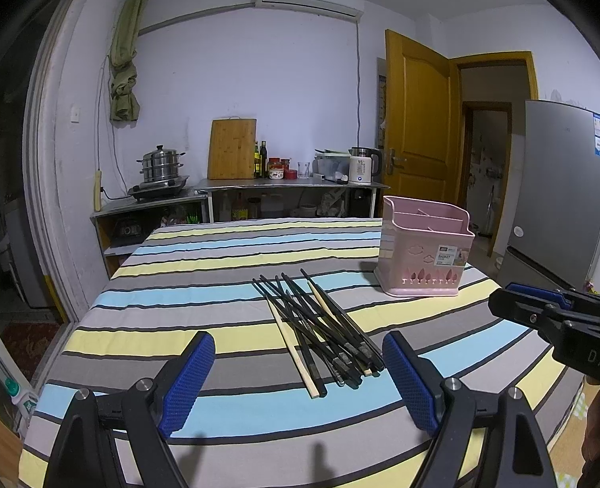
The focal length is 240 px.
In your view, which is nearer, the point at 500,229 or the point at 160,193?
the point at 160,193

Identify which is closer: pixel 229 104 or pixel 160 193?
pixel 160 193

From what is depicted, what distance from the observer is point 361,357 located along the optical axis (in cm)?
22.8

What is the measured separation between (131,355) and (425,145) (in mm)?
1984

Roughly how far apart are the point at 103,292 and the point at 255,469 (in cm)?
38.0

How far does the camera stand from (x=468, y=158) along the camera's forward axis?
2698 mm

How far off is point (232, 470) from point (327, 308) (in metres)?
0.236

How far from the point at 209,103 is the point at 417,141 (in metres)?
1.505

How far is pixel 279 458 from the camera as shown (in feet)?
0.433

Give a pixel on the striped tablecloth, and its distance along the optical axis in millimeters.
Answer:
[206, 275], 395 millimeters

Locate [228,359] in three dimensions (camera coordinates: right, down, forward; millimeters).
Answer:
(-77, 122, 230)

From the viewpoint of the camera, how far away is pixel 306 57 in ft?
4.789

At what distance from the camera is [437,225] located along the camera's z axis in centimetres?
35.9

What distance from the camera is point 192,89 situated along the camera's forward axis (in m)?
1.352

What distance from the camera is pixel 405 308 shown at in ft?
1.050

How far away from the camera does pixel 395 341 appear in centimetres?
9.7

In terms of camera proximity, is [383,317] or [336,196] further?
[336,196]

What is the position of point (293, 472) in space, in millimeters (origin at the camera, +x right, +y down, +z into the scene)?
(-5, 167, 120)
